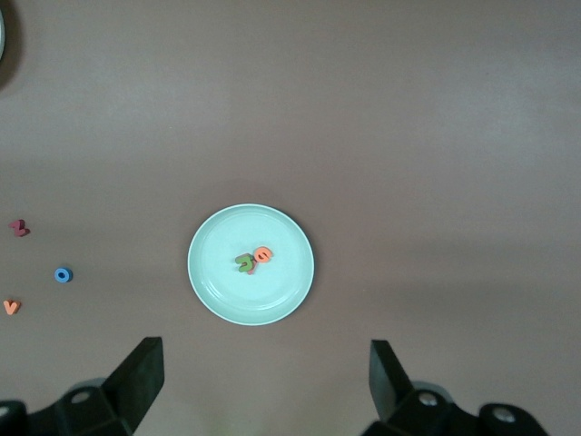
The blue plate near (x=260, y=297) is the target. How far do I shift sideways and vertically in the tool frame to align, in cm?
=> left by 3.8 centimetres, down by 11.8 centimetres
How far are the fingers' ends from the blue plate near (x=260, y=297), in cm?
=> 42.7 centimetres
